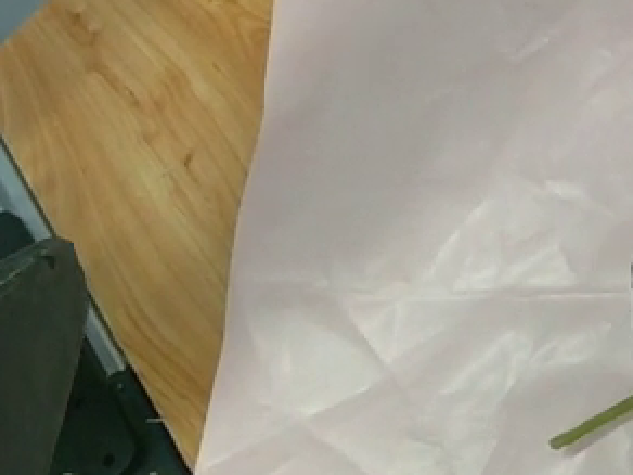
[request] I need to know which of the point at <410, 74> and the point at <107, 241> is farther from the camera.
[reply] the point at <107, 241>
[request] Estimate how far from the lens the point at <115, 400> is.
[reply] approximately 47.0 cm
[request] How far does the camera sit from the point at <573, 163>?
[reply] approximately 40.5 cm
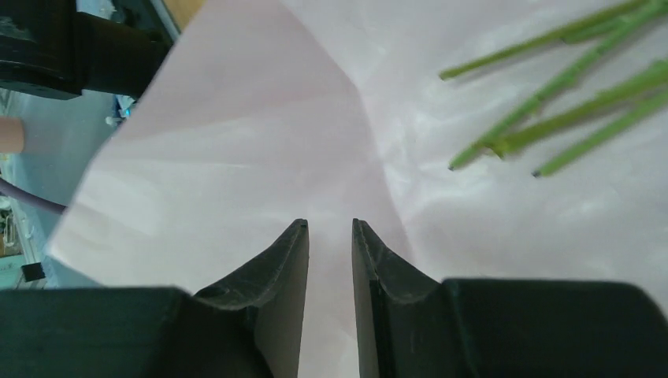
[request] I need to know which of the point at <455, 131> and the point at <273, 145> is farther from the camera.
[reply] the point at <273, 145>
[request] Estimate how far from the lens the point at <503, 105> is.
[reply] approximately 16.3 cm
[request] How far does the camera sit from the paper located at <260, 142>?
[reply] approximately 24.4 cm
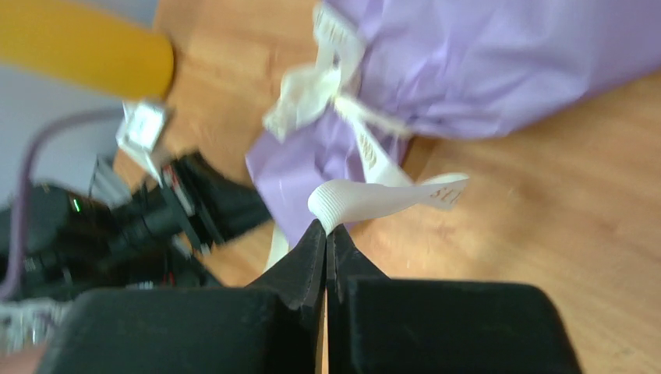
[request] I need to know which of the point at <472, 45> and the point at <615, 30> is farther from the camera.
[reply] the point at <472, 45>
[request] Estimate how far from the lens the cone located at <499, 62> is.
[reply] approximately 20.6 cm
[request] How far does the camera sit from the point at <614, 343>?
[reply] approximately 22.1 cm
